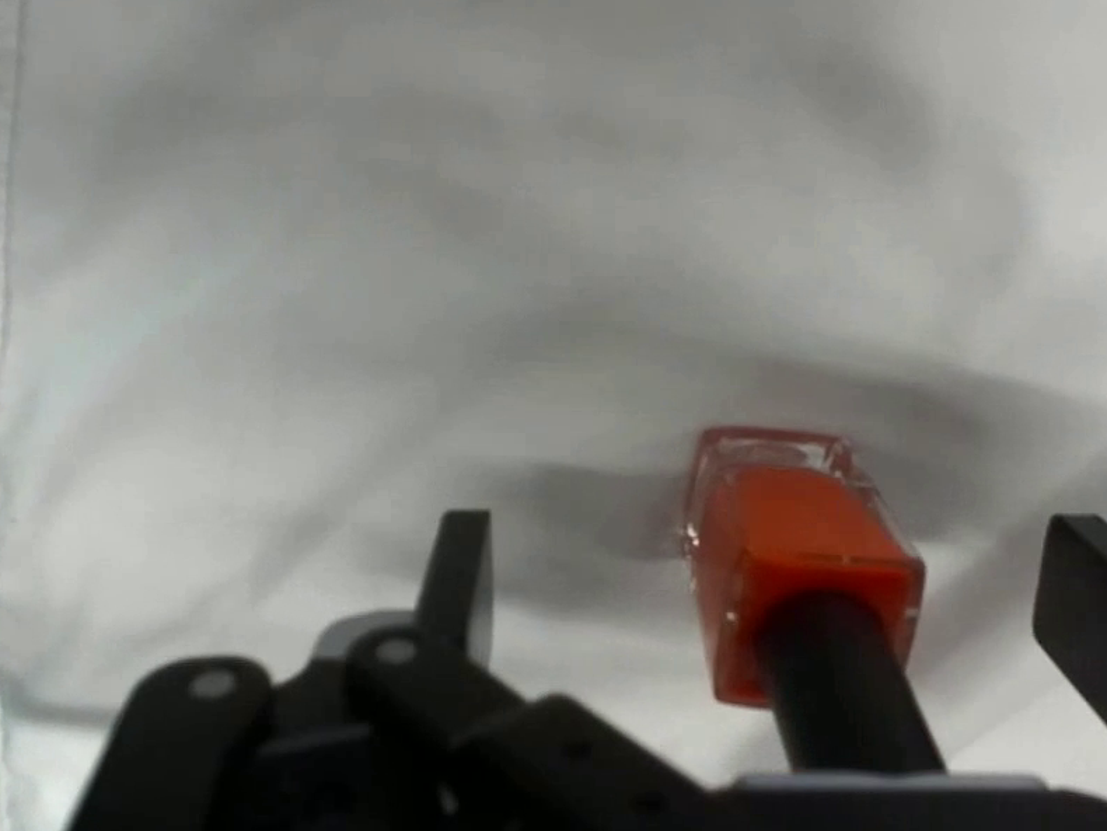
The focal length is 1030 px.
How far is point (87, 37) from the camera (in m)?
0.149
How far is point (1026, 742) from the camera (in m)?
0.198
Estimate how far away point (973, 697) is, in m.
0.195
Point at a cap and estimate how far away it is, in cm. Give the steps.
Pixel: (847, 683)
Endpoints: (778, 726), (903, 670)
Size in pixels = √((903 − 778)² + (726 − 670)²) = 137 px
Physical size ≈ 1.8 cm
Distance = focal length × physical size ÷ size in pixels = 1030 × 1.8 ÷ 137 = 13.5 cm
